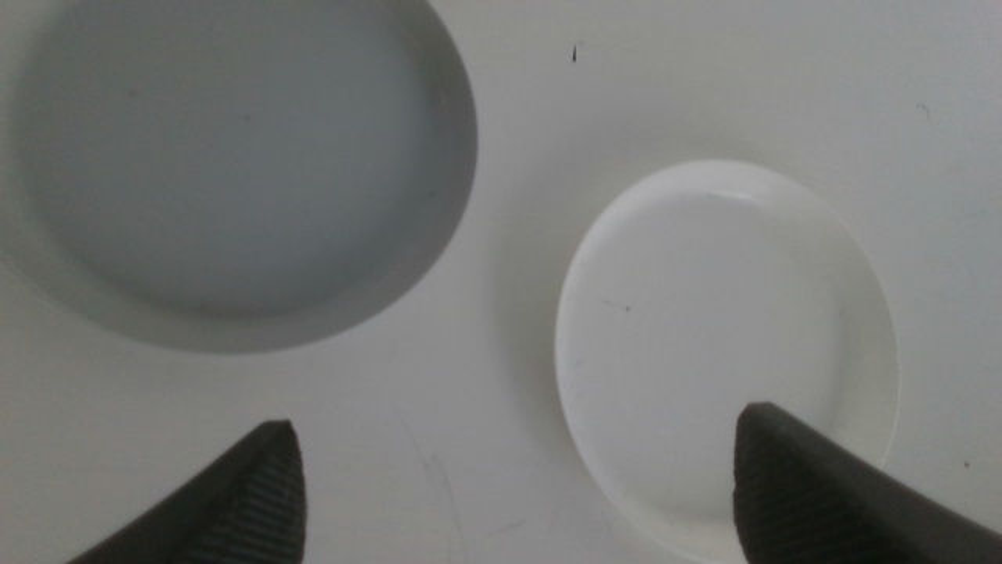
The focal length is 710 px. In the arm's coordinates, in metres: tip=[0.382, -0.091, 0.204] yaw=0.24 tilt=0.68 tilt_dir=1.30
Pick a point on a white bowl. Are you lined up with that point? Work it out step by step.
White bowl: pixel (728, 353)
Spot straight below the gripper: (358, 448)
Offset right in the image ≈ 0.180 m
Offset up in the image ≈ 0.036 m
Image right, in the arm's axes = (cos(yaw), sin(yaw)) = (cos(0.24), sin(0.24)) = (0.971, 0.238)
Image up, in the arm's axes = (-sin(yaw), cos(yaw)) = (-0.238, 0.971)
Move = offset right × image right + offset up × image up = 0.180 × (0.971, 0.238) + 0.036 × (-0.238, 0.971) = (0.166, 0.078) m
Target = tip + move = (0.382, -0.091) + (0.166, 0.078) = (0.548, -0.013) m
Length of the move = √(0.166² + 0.078²) = 0.183 m
Lined up (within 0.02 m)? 0.183 ≥ 0.02, so no
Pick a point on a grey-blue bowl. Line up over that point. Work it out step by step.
Grey-blue bowl: pixel (237, 157)
Spot straight below the gripper: (358, 448)
Offset right in the image ≈ -0.048 m
Offset up in the image ≈ 0.117 m
Image right, in the arm's axes = (cos(yaw), sin(yaw)) = (cos(0.24), sin(0.24)) = (0.971, 0.238)
Image up, in the arm's axes = (-sin(yaw), cos(yaw)) = (-0.238, 0.971)
Move = offset right × image right + offset up × image up = -0.048 × (0.971, 0.238) + 0.117 × (-0.238, 0.971) = (-0.074, 0.102) m
Target = tip + move = (0.382, -0.091) + (-0.074, 0.102) = (0.308, 0.011) m
Length of the move = √((-0.074)² + 0.102²) = 0.126 m
Lined up already (within 0.02 m)? 0.126 ≥ 0.02, so no
